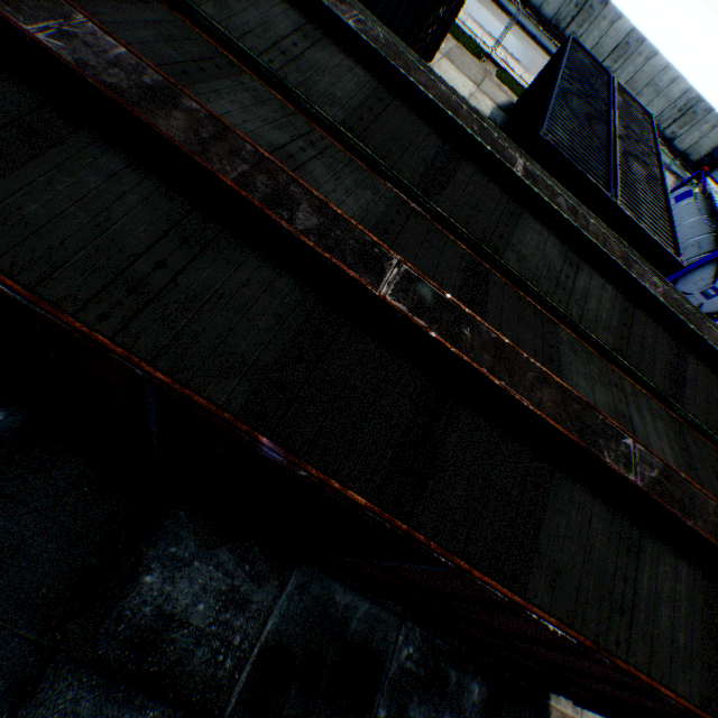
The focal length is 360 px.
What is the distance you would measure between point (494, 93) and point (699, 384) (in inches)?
692

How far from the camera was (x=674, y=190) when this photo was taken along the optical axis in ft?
57.8

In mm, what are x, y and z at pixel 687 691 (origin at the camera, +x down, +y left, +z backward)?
(2836, -2798, -3061)

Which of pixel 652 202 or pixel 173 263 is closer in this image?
pixel 173 263

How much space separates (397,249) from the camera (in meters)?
3.52

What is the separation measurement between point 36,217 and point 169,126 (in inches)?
43.2

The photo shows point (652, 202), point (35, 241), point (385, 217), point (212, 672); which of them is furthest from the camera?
point (652, 202)

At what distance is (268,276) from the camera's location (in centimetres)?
271

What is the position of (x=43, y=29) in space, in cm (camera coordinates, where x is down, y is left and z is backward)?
(-227, 217, -247)

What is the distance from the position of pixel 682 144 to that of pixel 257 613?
41622mm

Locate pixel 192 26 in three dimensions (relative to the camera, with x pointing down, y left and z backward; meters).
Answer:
(-3.47, 1.74, -3.74)

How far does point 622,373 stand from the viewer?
4.99 m

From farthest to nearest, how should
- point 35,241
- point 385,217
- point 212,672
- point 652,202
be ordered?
point 652,202 > point 212,672 > point 385,217 > point 35,241

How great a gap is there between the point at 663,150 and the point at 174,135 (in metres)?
40.5

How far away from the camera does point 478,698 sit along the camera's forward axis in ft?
18.7

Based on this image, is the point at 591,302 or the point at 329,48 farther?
the point at 591,302

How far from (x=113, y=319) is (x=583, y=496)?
13.1ft

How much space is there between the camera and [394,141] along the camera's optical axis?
446cm

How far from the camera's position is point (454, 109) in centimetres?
496

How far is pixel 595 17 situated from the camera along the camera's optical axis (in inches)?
1013

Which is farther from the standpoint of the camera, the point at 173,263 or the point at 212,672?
the point at 212,672

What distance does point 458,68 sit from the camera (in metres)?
16.4

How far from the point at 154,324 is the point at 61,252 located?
694 mm
